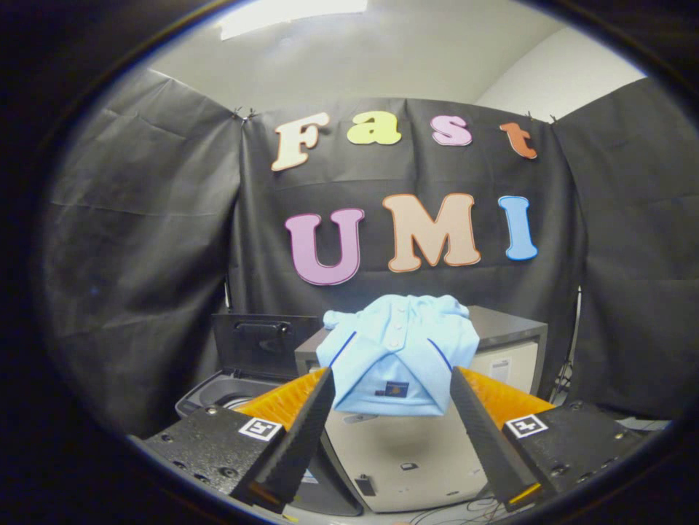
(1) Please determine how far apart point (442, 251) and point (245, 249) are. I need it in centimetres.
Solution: I'd say 71.8 cm.
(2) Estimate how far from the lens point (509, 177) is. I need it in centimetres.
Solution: Roughly 71.9 cm.
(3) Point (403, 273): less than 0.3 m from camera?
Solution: No.
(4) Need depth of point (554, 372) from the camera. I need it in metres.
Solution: Roughly 0.669 m.
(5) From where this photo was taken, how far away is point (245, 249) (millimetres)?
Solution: Its depth is about 855 mm.
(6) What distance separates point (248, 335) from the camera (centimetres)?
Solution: Roughly 59.4 cm.
